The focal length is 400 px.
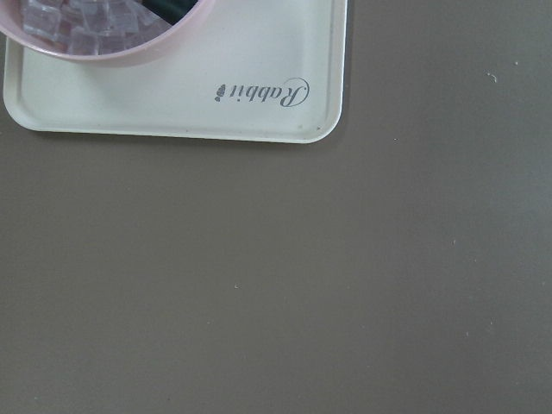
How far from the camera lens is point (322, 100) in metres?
0.367

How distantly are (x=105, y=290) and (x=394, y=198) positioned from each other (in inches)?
11.05

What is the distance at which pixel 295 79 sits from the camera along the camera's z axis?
1.205 ft

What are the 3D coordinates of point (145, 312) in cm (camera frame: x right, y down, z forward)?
(-12.1, 9.5, 37.1)

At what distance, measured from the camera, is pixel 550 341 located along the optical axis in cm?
37.6

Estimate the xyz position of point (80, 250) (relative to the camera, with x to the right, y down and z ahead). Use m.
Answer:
(-0.180, 0.038, 0.370)

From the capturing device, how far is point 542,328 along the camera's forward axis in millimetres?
376

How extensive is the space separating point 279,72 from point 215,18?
7.7cm

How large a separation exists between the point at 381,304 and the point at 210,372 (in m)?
0.171

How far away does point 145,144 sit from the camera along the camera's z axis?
0.371 metres

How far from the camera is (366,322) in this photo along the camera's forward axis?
37.4cm

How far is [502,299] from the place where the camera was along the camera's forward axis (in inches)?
14.79

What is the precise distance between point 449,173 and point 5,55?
0.421 meters

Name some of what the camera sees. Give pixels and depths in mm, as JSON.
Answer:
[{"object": "white tray", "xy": [259, 96], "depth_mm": 367}]

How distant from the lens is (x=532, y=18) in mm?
376
